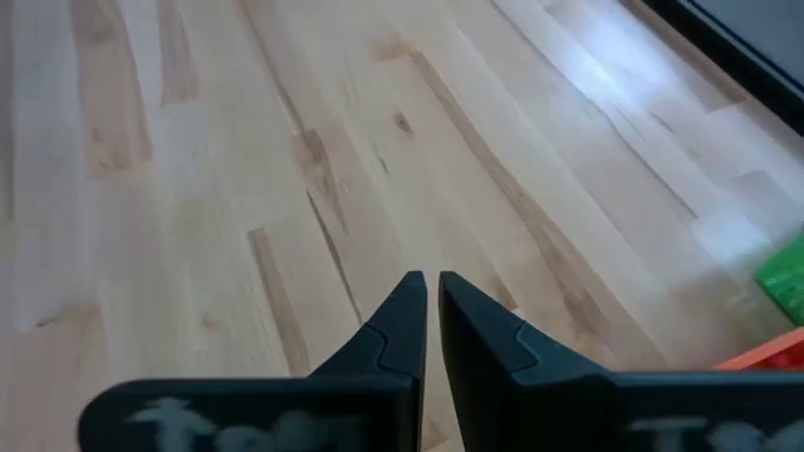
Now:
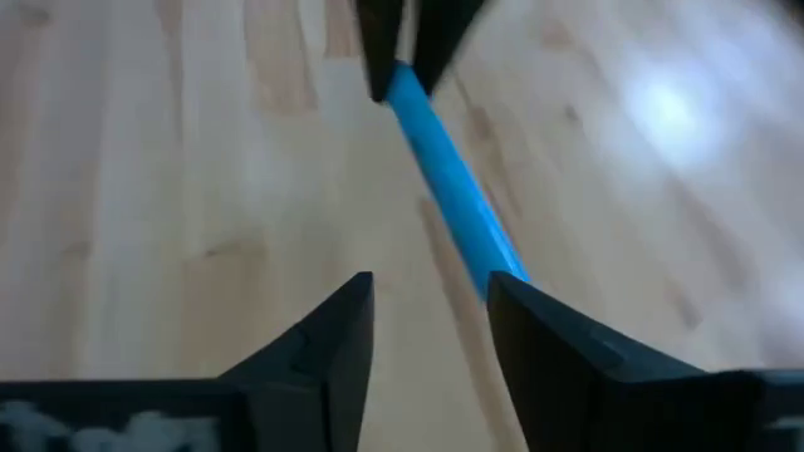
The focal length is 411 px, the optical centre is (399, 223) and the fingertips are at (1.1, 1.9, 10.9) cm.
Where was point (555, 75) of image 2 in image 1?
[386, 86]
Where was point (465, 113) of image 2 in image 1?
[296, 137]
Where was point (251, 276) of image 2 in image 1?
[84, 340]
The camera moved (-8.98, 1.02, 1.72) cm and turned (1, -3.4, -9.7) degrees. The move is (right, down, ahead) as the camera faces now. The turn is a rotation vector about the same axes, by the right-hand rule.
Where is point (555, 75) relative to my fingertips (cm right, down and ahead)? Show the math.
Same point in image 1: (386, 86)
Lens distortion: small
Without the rotation = (386, 86) rotated by (-1, 3.4, 9.7) degrees = (433, 96)
Parallax in x = 433 − 555 = -122 px
Pixels from centre = 433 − 399 = 34 px
Depth = (focal length × move right − pixels from centre × move ahead) ÷ parallax = (411 × (-8.98) − 34 × 1.72) ÷ (-122) = (-3690.78 − 58.48) ÷ (-122) = -3749.26 ÷ (-122) = 30.7 cm
Right of the camera ≈ 11.8 cm
Down from the camera ≈ -11.1 cm
Offset = (right, down, depth) − fingertips = (11.8, -11.1, 30.7) − (1.1, 1.9, 10.9) = (10.7, -13.0, 19.8) cm
If I closed now, would that point be between the fingertips? no
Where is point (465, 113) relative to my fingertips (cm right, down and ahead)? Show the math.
Same point in image 1: (296, 137)
Lens distortion: small
Without the rotation = (296, 137) rotated by (-1, 3.4, 9.7) degrees = (337, 132)
Parallax in x = 337 − 465 = -128 px
Pixels from centre = 337 − 399 = -62 px
Depth = (focal length × move right − pixels from centre × move ahead) ÷ parallax = (411 × (-8.98) − (-62) × 1.72) ÷ (-128) = (-3690.78 − (-106.64)) ÷ (-128) = -3584.14 ÷ (-128) = 28.0 cm
Right of the camera = (x − centre x) × depth ÷ focal length = (465 − 399) × 28.0 ÷ 411 = 4.5 cm
Down from the camera = (y − centre y) × depth ÷ focal length = (113 − 223) × 28.0 ÷ 411 = -7.5 cm
Offset = (right, down, depth) − fingertips = (4.5, -7.5, 28.0) − (1.1, 1.9, 10.9) = (3.4, -9.4, 17.1) cm
If I closed now, would that point be between the fingertips? no
